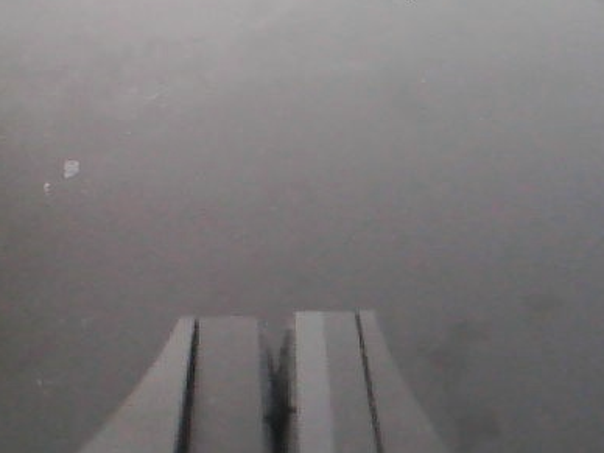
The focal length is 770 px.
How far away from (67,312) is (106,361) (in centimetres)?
3.3

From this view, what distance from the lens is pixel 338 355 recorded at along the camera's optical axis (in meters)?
0.103

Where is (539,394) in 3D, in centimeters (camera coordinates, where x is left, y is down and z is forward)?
(-8.2, 5.8, 27.6)

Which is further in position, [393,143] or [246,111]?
[246,111]

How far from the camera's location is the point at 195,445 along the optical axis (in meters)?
0.090

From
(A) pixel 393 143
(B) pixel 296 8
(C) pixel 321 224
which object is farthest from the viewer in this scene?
(B) pixel 296 8

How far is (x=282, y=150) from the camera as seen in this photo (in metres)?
0.395

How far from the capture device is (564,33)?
1.587 ft

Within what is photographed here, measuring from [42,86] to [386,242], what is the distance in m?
0.241

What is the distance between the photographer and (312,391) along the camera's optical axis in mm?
96

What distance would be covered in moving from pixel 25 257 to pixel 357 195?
153mm

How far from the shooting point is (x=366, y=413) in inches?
3.66

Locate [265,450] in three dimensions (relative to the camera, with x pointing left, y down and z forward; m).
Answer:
(0.004, 0.026, 0.090)

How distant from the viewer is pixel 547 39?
477mm

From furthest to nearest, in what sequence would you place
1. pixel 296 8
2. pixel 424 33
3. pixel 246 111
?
pixel 296 8
pixel 424 33
pixel 246 111

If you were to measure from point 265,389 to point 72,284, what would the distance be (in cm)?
24.3

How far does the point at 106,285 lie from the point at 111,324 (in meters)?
0.023

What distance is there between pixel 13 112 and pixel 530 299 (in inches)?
11.61

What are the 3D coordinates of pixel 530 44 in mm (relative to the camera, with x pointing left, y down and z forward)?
(-140, -112, 474)

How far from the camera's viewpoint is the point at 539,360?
28.8 cm

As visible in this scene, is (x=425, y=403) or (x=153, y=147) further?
(x=153, y=147)

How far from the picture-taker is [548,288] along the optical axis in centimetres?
31.5

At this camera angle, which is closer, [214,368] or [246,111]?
[214,368]
